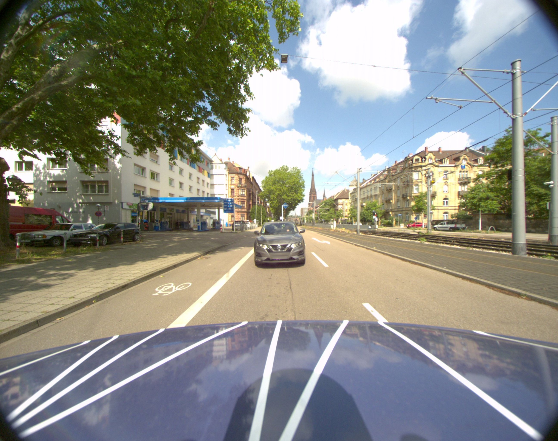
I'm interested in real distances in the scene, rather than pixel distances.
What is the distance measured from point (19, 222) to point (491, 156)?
4774 centimetres

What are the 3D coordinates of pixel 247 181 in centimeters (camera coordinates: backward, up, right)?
(-6278, 1328, -1045)

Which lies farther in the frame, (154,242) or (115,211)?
(115,211)

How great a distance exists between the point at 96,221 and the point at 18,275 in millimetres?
23544

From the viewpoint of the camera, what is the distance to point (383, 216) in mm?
66548

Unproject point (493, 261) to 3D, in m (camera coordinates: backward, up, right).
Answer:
(-7.08, -1.40, 7.73)

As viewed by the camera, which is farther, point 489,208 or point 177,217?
point 177,217

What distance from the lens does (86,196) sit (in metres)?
23.9

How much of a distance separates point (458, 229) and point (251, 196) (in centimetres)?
5146

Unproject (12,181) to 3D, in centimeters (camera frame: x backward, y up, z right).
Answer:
(-993, 210, -1355)

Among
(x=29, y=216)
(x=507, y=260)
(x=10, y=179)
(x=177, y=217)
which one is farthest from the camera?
(x=177, y=217)

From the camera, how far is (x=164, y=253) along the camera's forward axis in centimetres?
1009

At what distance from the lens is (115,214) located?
2409 centimetres

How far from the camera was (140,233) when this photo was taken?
1357 centimetres

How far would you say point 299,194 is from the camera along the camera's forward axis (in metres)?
62.9

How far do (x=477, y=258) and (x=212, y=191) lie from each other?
55.5 meters

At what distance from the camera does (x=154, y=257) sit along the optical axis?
29.8 ft

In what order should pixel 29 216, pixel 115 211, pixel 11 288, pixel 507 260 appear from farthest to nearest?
1. pixel 115 211
2. pixel 29 216
3. pixel 507 260
4. pixel 11 288

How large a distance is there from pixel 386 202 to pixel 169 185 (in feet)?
207

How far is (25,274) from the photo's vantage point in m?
5.91

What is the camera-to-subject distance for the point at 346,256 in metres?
8.90

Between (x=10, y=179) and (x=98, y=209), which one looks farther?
(x=98, y=209)

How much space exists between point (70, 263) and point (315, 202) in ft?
160
